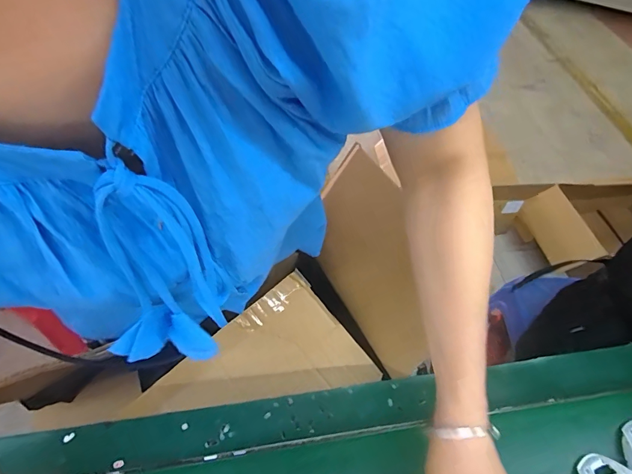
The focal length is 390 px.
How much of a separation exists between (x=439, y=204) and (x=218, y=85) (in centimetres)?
20.0

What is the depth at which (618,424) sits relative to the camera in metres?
0.422

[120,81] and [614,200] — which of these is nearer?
[120,81]

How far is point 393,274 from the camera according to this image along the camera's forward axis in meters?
0.490

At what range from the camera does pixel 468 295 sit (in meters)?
0.297

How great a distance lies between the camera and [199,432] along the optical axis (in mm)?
414

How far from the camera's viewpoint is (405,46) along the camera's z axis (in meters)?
0.192

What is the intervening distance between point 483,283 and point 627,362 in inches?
13.22

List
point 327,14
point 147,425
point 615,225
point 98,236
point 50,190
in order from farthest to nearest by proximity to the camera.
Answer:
point 615,225
point 147,425
point 98,236
point 50,190
point 327,14

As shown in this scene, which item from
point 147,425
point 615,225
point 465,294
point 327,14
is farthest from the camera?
point 615,225

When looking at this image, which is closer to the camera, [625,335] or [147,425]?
[147,425]

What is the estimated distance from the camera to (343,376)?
488 mm

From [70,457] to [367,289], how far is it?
0.370 meters

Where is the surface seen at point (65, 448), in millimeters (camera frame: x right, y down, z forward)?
(-253, 218, 408)

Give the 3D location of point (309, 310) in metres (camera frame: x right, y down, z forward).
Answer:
(-0.006, 0.094, 0.492)

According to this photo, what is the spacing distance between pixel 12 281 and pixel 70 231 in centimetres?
5.2

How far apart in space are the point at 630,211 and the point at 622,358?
1.365m

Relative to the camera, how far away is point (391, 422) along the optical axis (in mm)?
416

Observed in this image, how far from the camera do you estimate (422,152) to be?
0.320 m

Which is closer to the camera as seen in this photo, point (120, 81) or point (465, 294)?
point (120, 81)

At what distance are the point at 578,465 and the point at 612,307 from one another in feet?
1.151

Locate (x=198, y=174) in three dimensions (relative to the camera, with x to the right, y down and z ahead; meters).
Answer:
(-0.060, -0.032, 0.214)

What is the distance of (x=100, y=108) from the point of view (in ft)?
0.529
